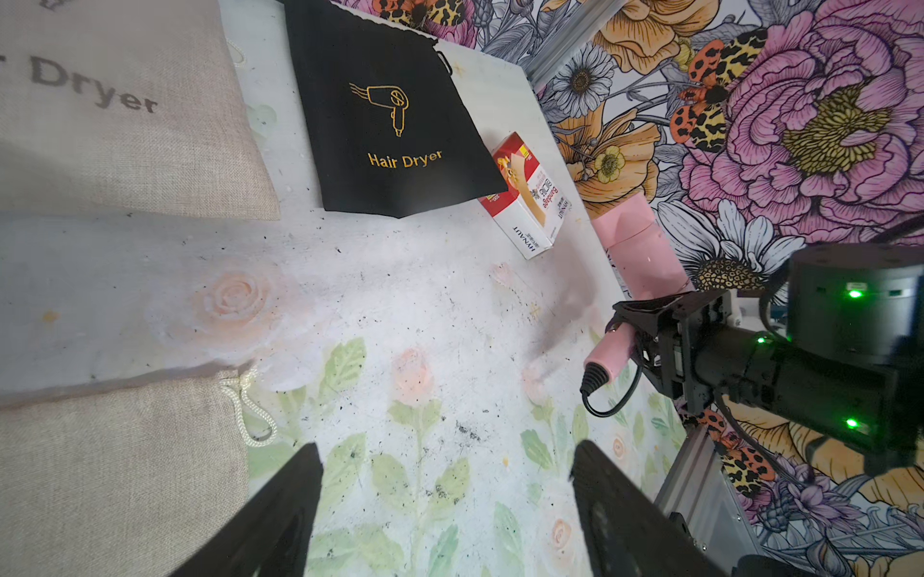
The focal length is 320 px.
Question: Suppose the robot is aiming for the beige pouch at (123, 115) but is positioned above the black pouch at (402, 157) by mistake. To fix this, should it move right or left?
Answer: Left.

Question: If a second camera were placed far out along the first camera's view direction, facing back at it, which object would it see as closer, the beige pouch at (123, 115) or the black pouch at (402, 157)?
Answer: The black pouch.

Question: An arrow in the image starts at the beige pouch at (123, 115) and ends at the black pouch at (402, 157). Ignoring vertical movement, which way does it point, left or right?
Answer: Right.

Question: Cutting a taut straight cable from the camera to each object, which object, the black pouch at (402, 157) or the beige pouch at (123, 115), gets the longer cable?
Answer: The black pouch.

